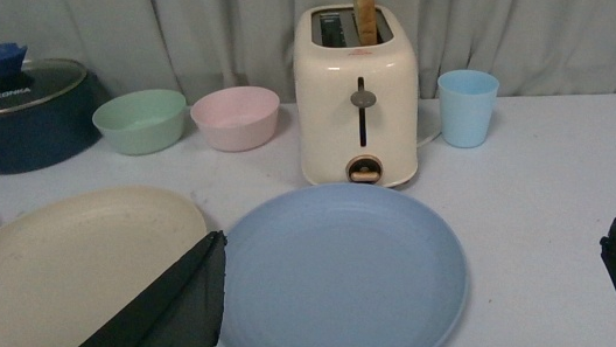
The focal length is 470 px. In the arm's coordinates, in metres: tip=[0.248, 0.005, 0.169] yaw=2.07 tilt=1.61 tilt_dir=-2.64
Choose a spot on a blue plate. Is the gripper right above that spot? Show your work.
Blue plate: at (341, 282)
Spot straight below the gripper: below the picture
Error right in the picture ~ -0.033 m
Error up in the picture ~ 0.228 m
Picture right, in the arm's axes = (cos(yaw), sin(yaw)) = (cos(2.07), sin(2.07)) = (-0.479, 0.878)
Picture up, in the arm's axes = (-sin(yaw), cos(yaw)) = (-0.878, -0.479)
Move = error right * picture right + error up * picture up = -0.033 * (-0.479, 0.878) + 0.228 * (-0.878, -0.479) = (-0.184, -0.138) m
Target = tip + move = (0.248, 0.005) + (-0.184, -0.138) = (0.064, -0.133) m
Distance to move = sqrt((-0.184)**2 + (-0.138)**2) = 0.230 m
Lined up (within 0.02 m)? 0.230 >= 0.02, so no
